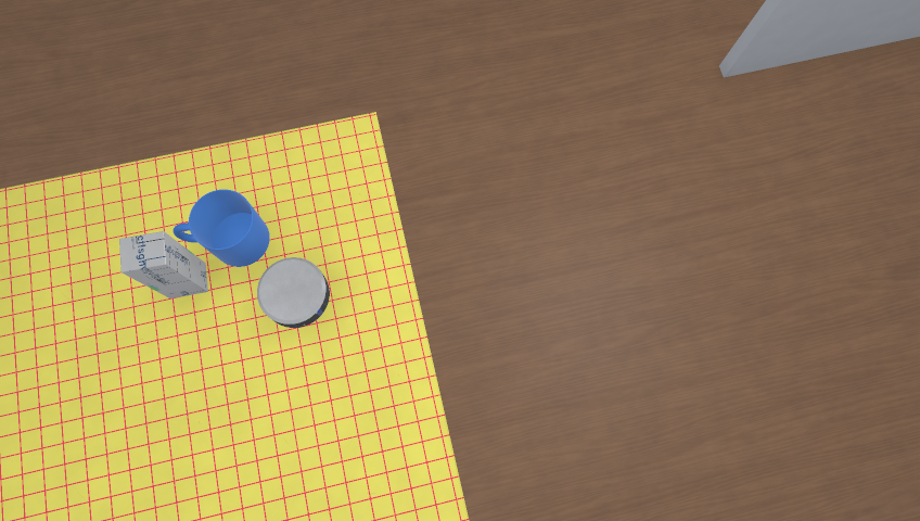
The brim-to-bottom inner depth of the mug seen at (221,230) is 0.077 m.
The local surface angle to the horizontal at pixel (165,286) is 90 deg.
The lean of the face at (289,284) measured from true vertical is 90 deg.
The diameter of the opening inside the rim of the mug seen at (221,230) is 0.074 m.
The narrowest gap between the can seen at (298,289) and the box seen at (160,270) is 0.071 m.
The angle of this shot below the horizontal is 74 deg.
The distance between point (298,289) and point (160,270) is 0.159 m.
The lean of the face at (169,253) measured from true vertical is 1 deg.
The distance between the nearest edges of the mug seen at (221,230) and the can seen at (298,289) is 0.028 m.
